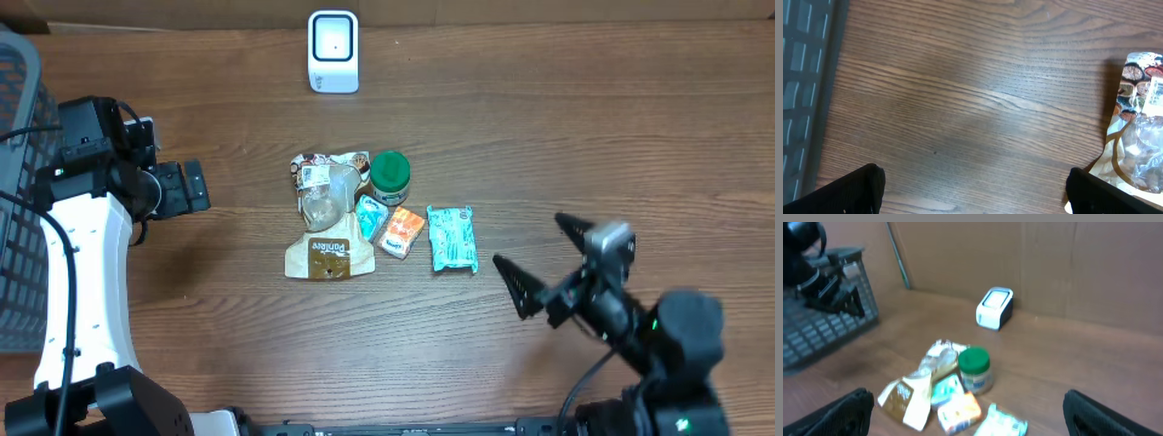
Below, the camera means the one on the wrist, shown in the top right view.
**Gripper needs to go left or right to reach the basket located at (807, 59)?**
left

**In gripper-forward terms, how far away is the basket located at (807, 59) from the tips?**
13.9 cm

